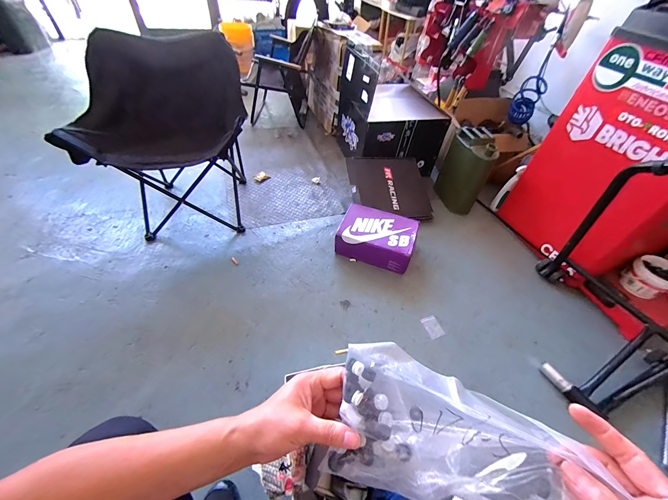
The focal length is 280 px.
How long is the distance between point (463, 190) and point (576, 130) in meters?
0.460

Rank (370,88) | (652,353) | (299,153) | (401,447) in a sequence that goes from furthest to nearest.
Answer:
(299,153) → (370,88) → (652,353) → (401,447)

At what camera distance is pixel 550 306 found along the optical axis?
1.066 meters

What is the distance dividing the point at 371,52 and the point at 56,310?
1913 mm

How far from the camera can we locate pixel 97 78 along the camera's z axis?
3.349 ft

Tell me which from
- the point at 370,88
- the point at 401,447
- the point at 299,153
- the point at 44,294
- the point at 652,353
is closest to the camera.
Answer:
the point at 401,447

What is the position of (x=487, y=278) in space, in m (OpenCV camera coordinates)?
(0.622, 0.117, 1.141)

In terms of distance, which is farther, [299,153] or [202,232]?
[299,153]

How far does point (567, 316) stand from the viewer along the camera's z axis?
1036 mm

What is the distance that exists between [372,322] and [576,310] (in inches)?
30.44

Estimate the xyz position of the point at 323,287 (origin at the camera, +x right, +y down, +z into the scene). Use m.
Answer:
(-0.040, 0.146, 1.106)

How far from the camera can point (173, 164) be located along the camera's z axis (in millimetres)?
1019

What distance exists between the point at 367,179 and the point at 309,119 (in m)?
1.005

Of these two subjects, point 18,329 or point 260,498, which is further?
point 18,329

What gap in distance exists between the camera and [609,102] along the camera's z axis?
0.946m

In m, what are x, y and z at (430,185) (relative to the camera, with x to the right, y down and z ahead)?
(0.526, -0.352, 1.533)

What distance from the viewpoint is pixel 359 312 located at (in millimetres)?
1043

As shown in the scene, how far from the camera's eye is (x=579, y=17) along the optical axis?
1.134 metres

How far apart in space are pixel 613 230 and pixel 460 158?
2.085ft

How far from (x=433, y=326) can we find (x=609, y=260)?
0.759 m

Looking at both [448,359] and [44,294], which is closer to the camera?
[448,359]

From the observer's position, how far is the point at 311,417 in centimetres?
30.4

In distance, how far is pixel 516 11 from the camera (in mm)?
1175
